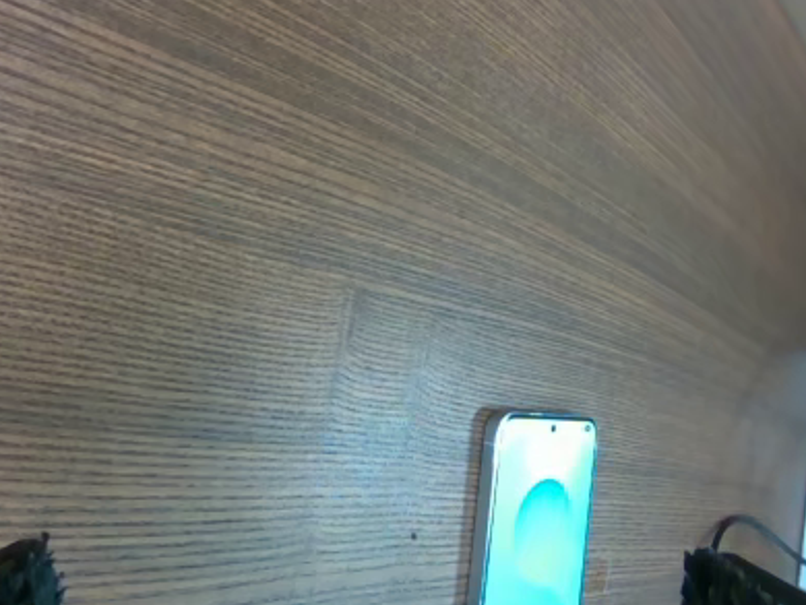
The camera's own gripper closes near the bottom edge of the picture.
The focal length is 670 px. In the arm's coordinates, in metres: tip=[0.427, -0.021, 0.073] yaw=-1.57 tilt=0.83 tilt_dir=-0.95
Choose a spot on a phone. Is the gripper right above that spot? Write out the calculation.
Phone: pixel (540, 444)
Spot straight below the gripper: (133, 478)
Offset right in the picture ≈ 0.160 m
Offset up in the picture ≈ -0.006 m, ignoring height (the point only appears above the landing spot because of the viewpoint)
Picture right, in the arm's axes = (cos(yaw), sin(yaw)) = (cos(-1.57), sin(-1.57)) = (0.001, -1.000)
Picture up, in the arm's axes = (-sin(yaw), cos(yaw)) = (1.000, 0.001)
Move = offset right × picture right + offset up × picture up = 0.160 × (0.001, -1.000) + (-0.006) × (1.000, 0.001) = (-0.006, -0.160) m
Target = tip + move = (0.427, -0.021) + (-0.006, -0.160) = (0.421, -0.181) m
Distance to move = √((-0.006)² + (-0.160)²) = 0.160 m
Lined up (within 0.02 m)? 0.160 ≥ 0.02, so no
